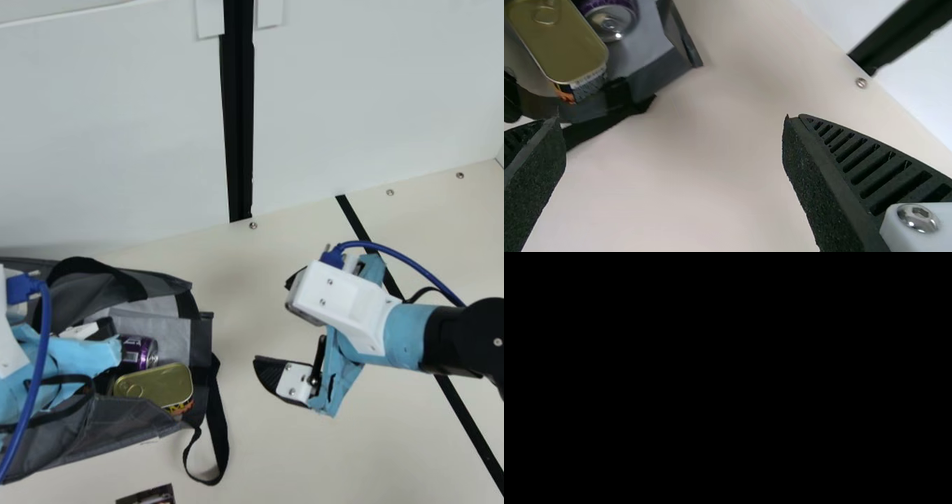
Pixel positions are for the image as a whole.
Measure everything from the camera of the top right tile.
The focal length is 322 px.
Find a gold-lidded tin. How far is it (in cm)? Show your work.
Position in the image: (558, 41)
Edges: (534, 59), (585, 20)
Size in the image = sqrt((585 - 534)**2 + (59 - 20)**2) = 64 px
True size ~ 5.7 cm
Depth = focal length * true size / size in the image = 322 * 5.7 / 64 = 28.7 cm
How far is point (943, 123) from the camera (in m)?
0.355
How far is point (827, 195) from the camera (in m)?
0.078
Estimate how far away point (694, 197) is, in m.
0.292
